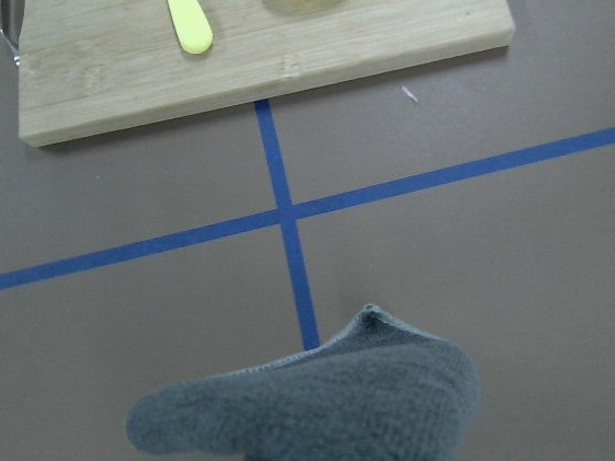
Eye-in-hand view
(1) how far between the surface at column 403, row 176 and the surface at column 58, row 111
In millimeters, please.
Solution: 232 millimeters
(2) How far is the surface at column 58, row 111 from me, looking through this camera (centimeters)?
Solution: 34.0 centimeters
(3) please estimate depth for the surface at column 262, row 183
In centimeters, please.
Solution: 32.4 centimeters
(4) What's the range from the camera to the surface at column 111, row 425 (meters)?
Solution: 0.298 meters
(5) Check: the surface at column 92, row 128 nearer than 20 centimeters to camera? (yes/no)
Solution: no
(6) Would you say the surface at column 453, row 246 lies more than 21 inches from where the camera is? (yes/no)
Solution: no
